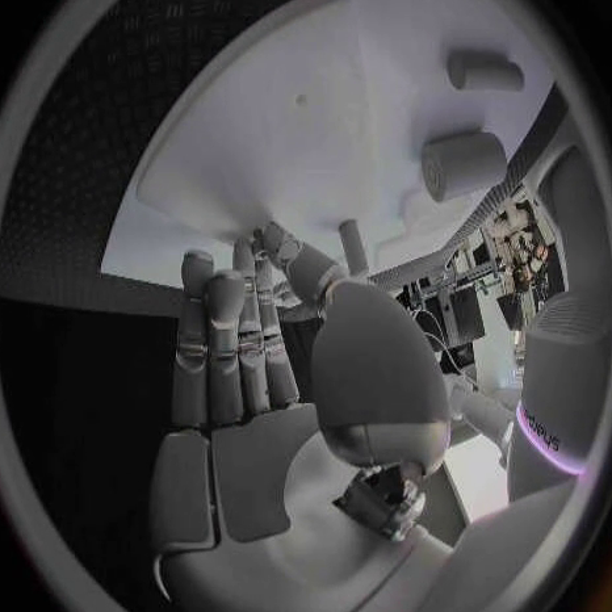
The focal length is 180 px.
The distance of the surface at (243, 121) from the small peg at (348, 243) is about 10 cm.
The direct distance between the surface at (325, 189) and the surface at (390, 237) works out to 15 cm.
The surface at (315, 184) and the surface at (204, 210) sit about 7 cm from each other.
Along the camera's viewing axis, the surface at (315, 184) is 10 cm out.
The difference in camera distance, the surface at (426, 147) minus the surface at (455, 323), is -85 cm.
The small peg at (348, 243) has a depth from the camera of 13 cm.
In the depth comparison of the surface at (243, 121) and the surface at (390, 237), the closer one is the surface at (243, 121).
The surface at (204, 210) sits 8 cm from the camera.
